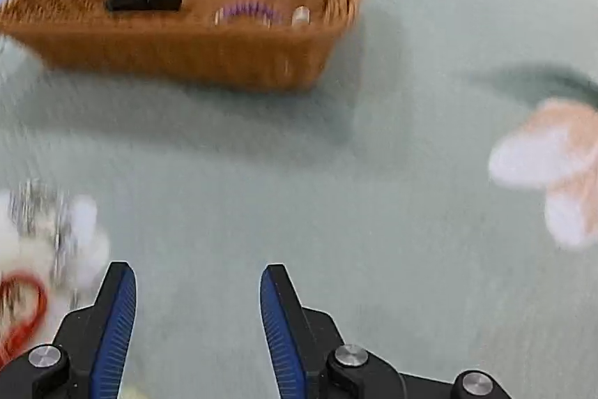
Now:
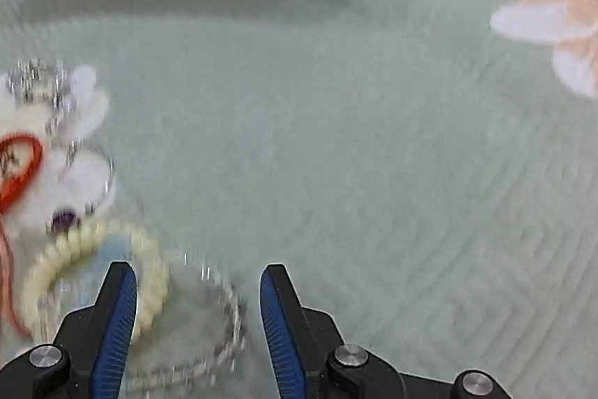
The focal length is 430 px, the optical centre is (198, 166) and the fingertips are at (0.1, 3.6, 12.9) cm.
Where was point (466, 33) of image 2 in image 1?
[463, 179]
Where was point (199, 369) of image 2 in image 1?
out of view
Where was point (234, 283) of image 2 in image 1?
out of view
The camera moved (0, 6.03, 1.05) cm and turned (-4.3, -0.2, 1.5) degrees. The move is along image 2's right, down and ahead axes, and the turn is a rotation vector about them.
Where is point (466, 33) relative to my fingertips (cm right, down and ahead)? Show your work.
In image 1: (463, 179)
Lens distortion: too large to triangulate
Estimated depth ~ 19.3 cm
Right of the camera ~ 14.6 cm
Down from the camera ~ -7.2 cm
From the fingertips = (right, down, depth) - fingertips = (14.6, -7.2, 19.3) - (0.1, 3.6, 12.9) = (14.5, -10.8, 6.4) cm
Between the fingers? no
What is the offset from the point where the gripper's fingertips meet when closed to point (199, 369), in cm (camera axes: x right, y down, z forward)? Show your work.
In image 1: out of view, so can't triangulate
Estimated depth ~ 12.6 cm
Right of the camera ~ 0.0 cm
Down from the camera ~ 6.4 cm
From the fingertips = (right, down, depth) - fingertips = (0.0, 6.4, 12.6) - (0.1, 3.6, 12.9) = (-0.1, 2.8, -0.3) cm
Between the fingers? no
